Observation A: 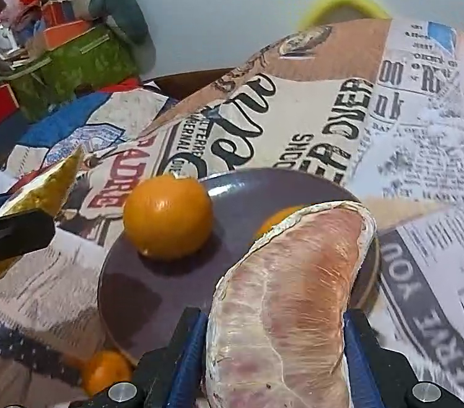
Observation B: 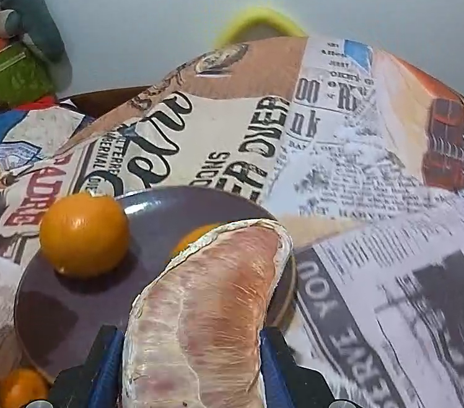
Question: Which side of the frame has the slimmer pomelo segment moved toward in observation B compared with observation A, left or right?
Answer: Left.

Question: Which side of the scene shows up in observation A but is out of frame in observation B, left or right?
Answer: Left.

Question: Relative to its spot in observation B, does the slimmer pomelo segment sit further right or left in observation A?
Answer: Right.

